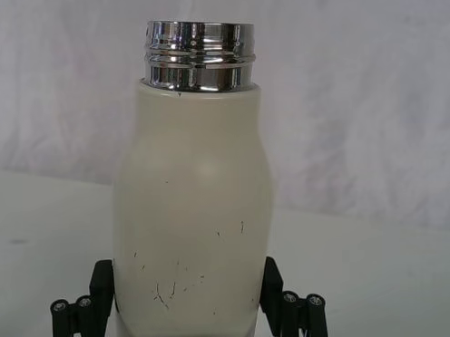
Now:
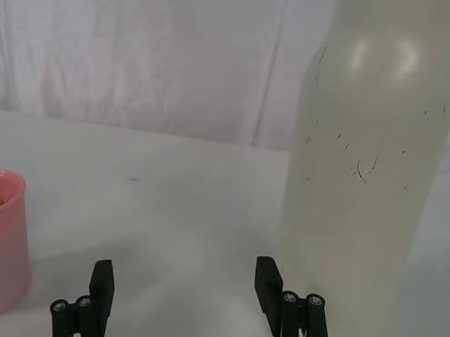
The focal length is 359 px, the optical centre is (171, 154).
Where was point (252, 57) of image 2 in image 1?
hidden
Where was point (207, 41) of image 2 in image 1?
[112, 83]
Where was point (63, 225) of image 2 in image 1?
out of view
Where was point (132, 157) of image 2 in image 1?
[26, 211]
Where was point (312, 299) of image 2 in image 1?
on the gripper
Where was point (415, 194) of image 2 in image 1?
[230, 318]
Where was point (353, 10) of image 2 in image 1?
[146, 109]
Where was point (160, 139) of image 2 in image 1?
[63, 186]
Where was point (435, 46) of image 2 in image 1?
[228, 159]
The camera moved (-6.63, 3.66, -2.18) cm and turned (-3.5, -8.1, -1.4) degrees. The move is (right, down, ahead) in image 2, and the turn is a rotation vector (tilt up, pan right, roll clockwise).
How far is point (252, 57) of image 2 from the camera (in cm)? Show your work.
Same point in image 1: hidden, so can't triangulate
Estimated depth ≈ 54.7 cm
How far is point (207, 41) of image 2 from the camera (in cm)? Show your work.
Same point in image 1: (112, 83)
Lens distortion: small
Corrected for the turn = (112, 83) rotated by (3.5, 8.1, 1.4) degrees = (165, 60)
Disparity in x = 165 − 207 = -42 px
Pixels from centre = 165 − 171 = -6 px
Depth = (focal length × move right − pixels from centre × move ahead) / disparity = (359 × (-6.63) − (-6) × (-2.18)) / (-42) = (-2380.17 − 13.08) / (-42) = -2393.25 / (-42) = 57.0 cm
